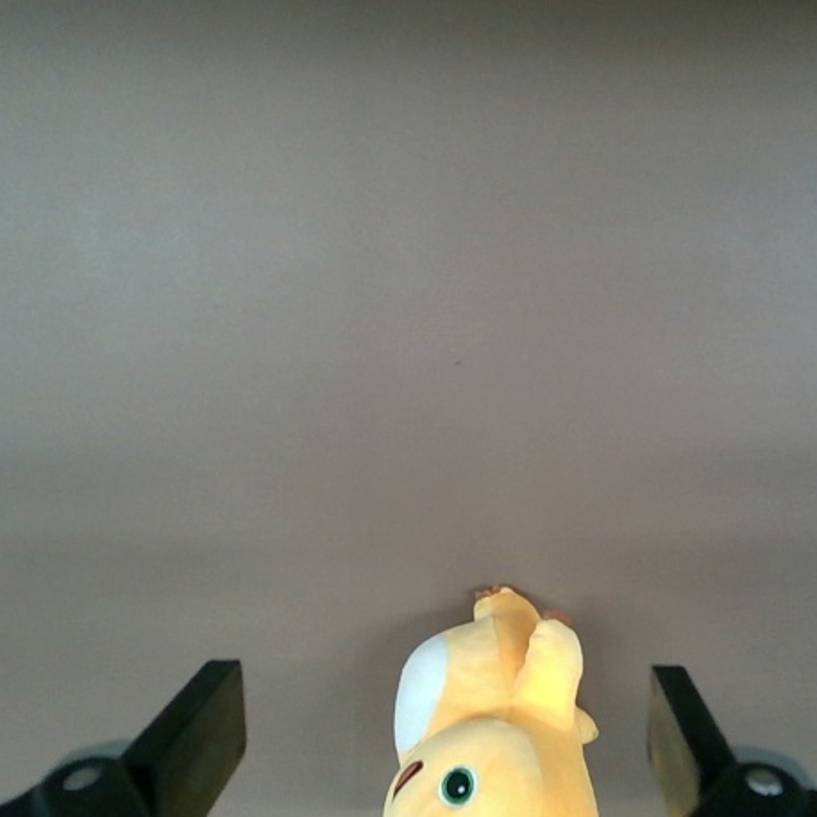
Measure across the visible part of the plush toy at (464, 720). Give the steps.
Actual size ≈ 14.6 cm
Endpoints: (395, 720), (590, 720)
Size in the image = 590 − 395 = 195 px
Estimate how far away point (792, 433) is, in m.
0.527
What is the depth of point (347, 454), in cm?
53.4
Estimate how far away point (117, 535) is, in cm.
54.8
